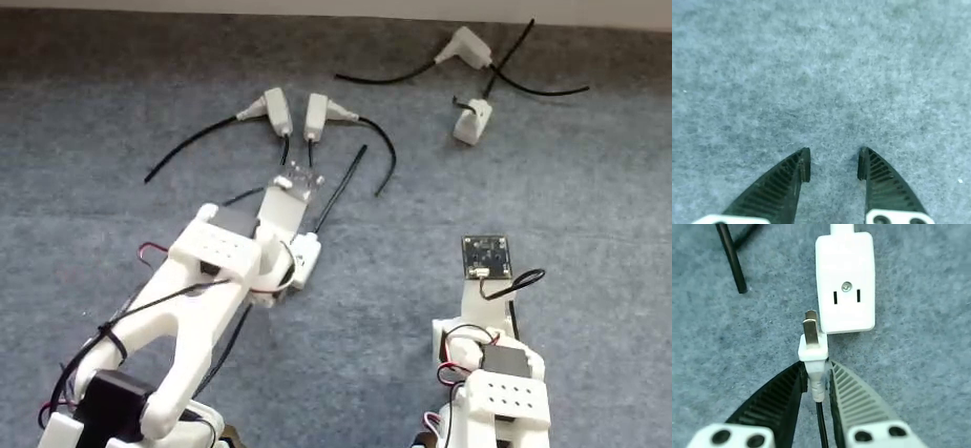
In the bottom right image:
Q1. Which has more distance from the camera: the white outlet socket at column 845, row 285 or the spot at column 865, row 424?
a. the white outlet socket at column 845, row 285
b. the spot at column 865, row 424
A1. a

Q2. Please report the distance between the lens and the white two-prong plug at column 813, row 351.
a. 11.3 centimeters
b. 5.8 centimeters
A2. a

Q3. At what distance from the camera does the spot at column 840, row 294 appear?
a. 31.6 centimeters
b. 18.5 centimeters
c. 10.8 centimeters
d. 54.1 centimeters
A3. c

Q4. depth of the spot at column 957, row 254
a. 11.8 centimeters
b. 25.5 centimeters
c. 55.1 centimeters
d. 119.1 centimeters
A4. a

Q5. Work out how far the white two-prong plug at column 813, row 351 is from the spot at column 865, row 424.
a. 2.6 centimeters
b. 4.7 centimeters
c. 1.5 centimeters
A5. b

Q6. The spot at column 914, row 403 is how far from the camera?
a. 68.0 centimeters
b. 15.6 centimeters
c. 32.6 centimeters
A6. b

